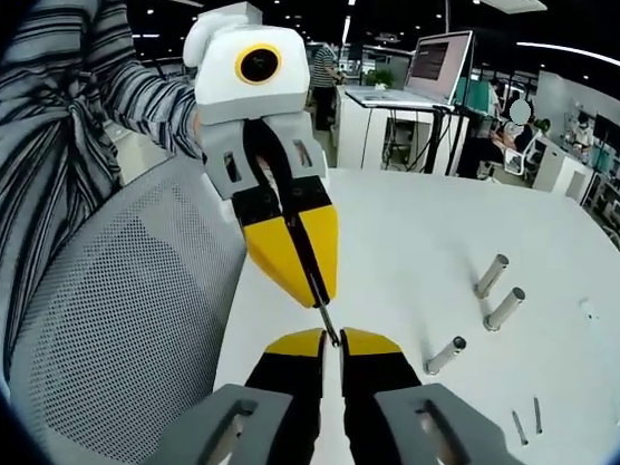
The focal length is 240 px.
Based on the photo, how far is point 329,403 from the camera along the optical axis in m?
0.170

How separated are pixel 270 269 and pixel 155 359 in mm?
182

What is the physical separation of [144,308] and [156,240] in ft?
0.247

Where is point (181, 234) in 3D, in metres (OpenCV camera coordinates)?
(-0.152, 0.004, 0.250)

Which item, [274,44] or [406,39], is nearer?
[274,44]

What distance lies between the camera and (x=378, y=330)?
22.9 centimetres

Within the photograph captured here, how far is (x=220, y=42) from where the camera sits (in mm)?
91

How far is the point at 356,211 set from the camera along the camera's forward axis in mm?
401

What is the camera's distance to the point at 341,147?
2.018 metres

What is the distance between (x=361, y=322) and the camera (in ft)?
0.780

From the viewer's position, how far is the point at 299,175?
0.133 metres

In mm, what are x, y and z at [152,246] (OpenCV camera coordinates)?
(-169, 17, 212)

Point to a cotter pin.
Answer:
(326, 320)

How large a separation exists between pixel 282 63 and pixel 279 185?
0.249 ft

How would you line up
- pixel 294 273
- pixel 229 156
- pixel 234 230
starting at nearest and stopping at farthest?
pixel 294 273
pixel 229 156
pixel 234 230

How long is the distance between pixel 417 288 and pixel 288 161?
22.8cm

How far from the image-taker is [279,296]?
26.7cm

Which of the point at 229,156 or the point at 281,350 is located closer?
the point at 281,350
